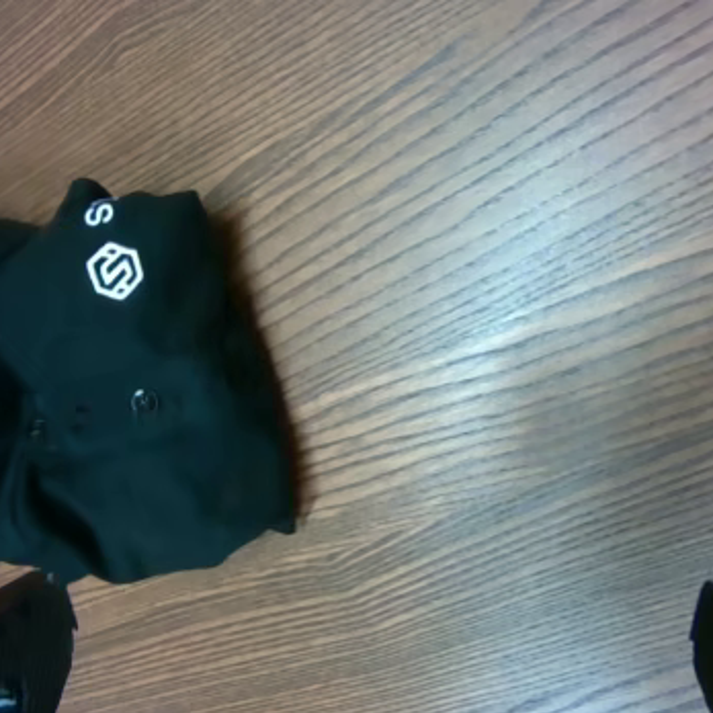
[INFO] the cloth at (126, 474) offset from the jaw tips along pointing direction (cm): 17.7
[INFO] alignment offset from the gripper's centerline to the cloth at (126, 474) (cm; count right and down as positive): [-11.5, 9.6]
